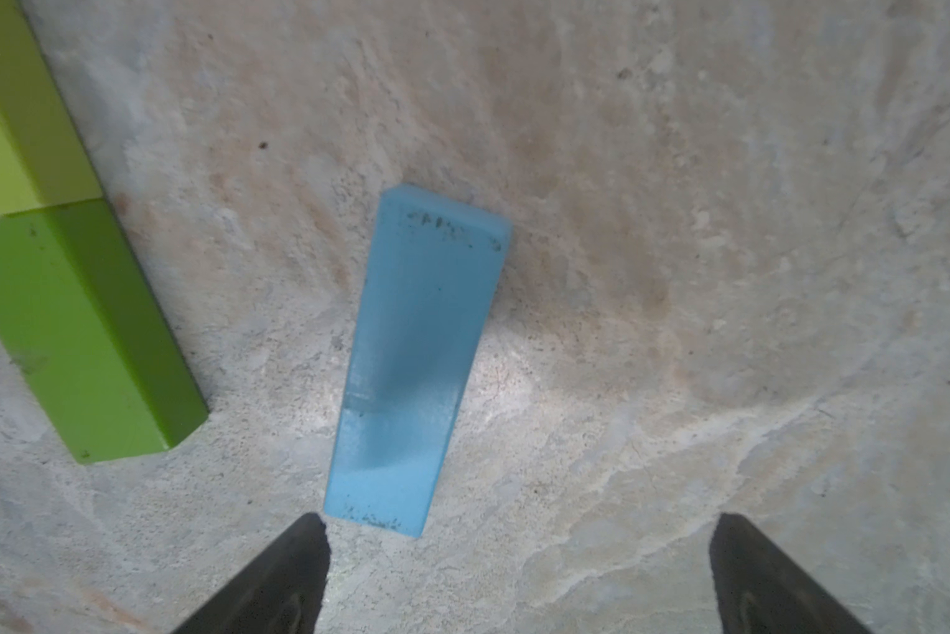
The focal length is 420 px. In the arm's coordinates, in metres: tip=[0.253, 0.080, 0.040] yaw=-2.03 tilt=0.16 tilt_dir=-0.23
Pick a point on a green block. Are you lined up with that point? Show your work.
Green block: at (69, 331)
Spot straight below the gripper: (526, 441)
Offset right in the picture ≈ -0.110 m
Offset up in the picture ≈ 0.038 m
Picture right, in the arm's axes = (cos(yaw), sin(yaw)) = (cos(-2.03), sin(-2.03)) = (-0.443, -0.896)
Picture up, in the arm's axes = (-sin(yaw), cos(yaw)) = (0.896, -0.443)
Move = offset right × picture right + offset up × picture up = -0.110 × (-0.443, -0.896) + 0.038 × (0.896, -0.443) = (0.083, 0.082) m
Target = tip + move = (0.253, 0.080) + (0.083, 0.082) = (0.336, 0.162) m
Length of the move = √(0.083² + 0.082²) = 0.117 m
Lined up (within 0.02 m)? 0.117 ≥ 0.02, so no
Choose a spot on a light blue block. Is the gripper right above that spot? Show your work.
Light blue block: at (416, 362)
Spot straight below the gripper: (526, 441)
Offset right in the picture ≈ -0.027 m
Offset up in the picture ≈ 0.031 m
Picture right, in the arm's axes = (cos(yaw), sin(yaw)) = (cos(-2.03), sin(-2.03)) = (-0.443, -0.896)
Picture up, in the arm's axes = (-sin(yaw), cos(yaw)) = (0.896, -0.443)
Move = offset right × picture right + offset up × picture up = -0.027 × (-0.443, -0.896) + 0.031 × (0.896, -0.443) = (0.040, 0.010) m
Target = tip + move = (0.253, 0.080) + (0.040, 0.010) = (0.293, 0.090) m
Length of the move = √(0.040² + 0.010²) = 0.041 m
Lined up (within 0.02 m)? 0.041 ≥ 0.02, so no
